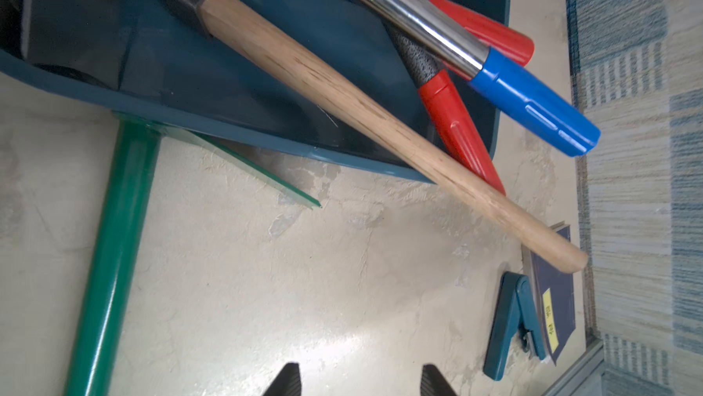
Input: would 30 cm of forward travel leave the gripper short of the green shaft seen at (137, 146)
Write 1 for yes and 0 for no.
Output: 0
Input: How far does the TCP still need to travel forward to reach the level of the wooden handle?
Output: About 14.8 cm.
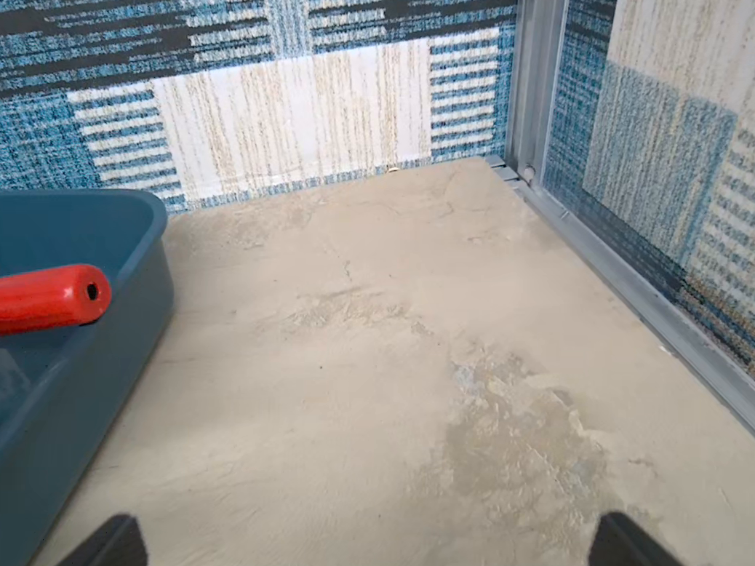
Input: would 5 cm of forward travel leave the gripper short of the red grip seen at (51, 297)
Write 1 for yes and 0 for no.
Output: 1
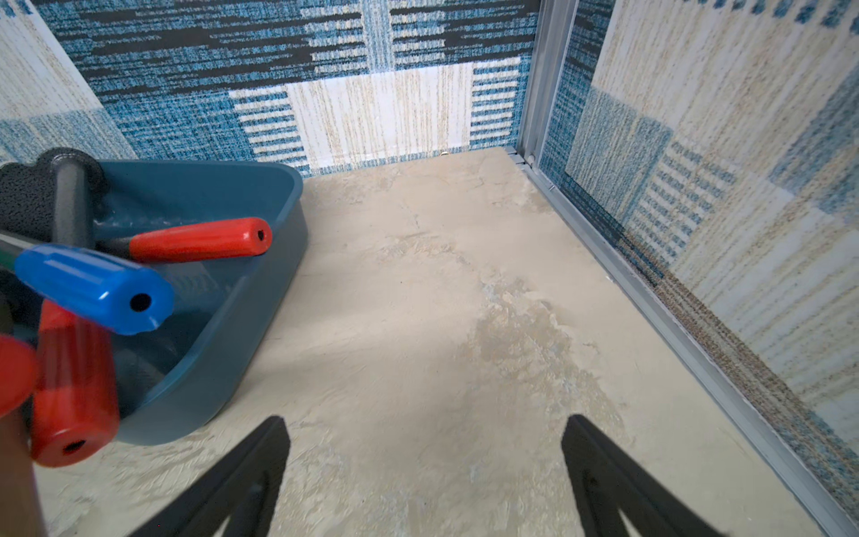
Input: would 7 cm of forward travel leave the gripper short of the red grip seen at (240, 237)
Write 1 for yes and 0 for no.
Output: 1
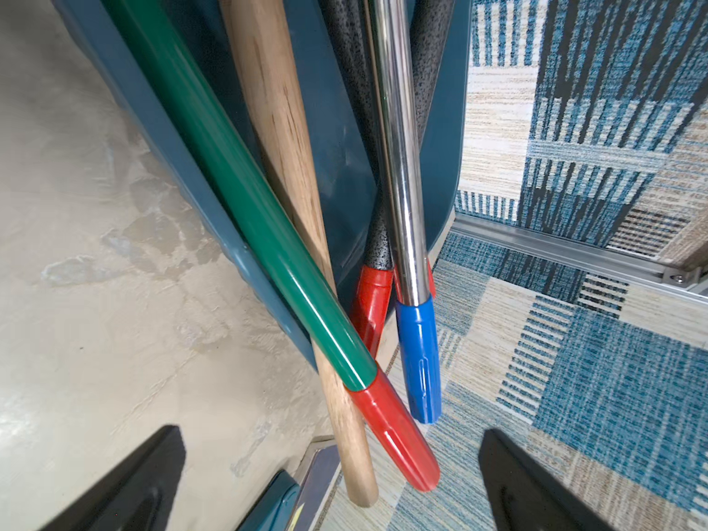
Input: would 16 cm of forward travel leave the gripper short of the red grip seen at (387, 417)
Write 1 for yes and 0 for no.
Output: 0
